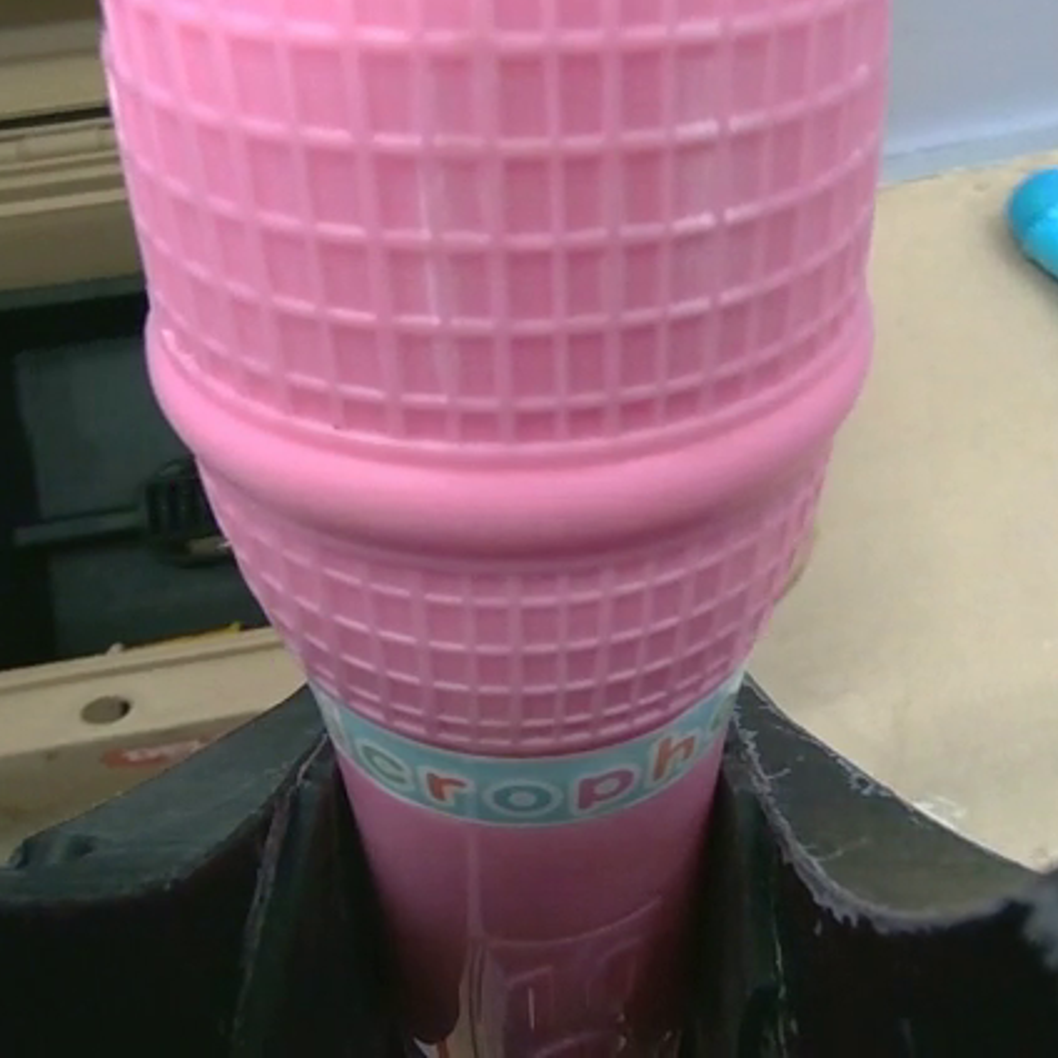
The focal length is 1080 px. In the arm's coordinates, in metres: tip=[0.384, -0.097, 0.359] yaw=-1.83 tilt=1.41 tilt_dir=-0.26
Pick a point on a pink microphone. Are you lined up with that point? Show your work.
Pink microphone: pixel (497, 310)
Going straight down, the gripper lands at: (593, 974)
Error right in the picture ≈ 0.002 m
Error up in the picture ≈ -0.019 m (measured in the arm's xy plane; from this camera angle, the point appears above the landing spot)
Picture right, in the arm's axes = (cos(yaw), sin(yaw)) = (cos(-1.83), sin(-1.83)) = (-0.256, -0.967)
Picture up, in the arm's axes = (-sin(yaw), cos(yaw)) = (0.967, -0.256)
Move = error right × picture right + error up × picture up = 0.002 × (-0.256, -0.967) + (-0.019) × (0.967, -0.256) = (-0.019, 0.003) m
Target = tip + move = (0.384, -0.097) + (-0.019, 0.003) = (0.365, -0.094) m
Length of the move = √((-0.019)² + 0.003²) = 0.019 m
Lined up (within 0.02 m)? 0.019 < 0.02, so yes
